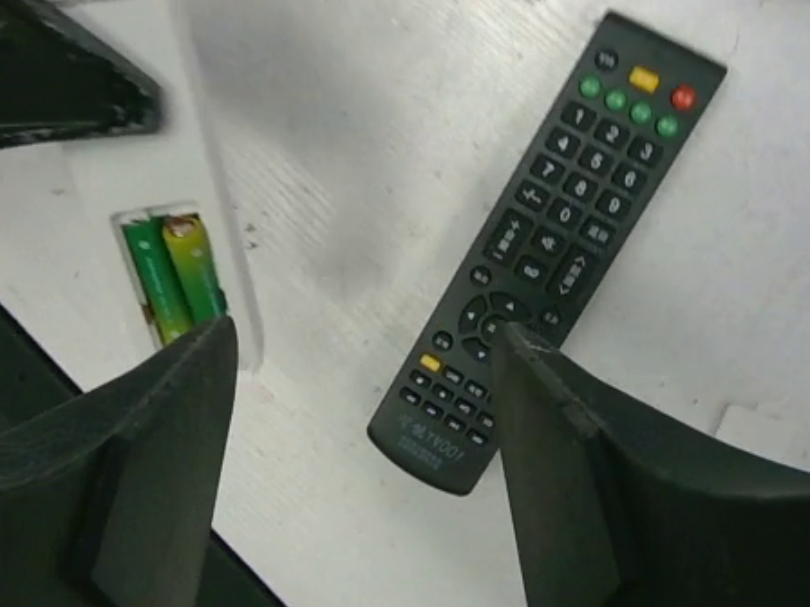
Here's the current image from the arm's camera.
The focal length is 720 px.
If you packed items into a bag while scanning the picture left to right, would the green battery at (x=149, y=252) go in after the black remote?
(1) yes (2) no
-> 2
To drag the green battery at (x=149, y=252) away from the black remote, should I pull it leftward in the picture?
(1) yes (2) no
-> 1
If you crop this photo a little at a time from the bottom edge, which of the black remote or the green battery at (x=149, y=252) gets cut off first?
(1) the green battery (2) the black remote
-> 1
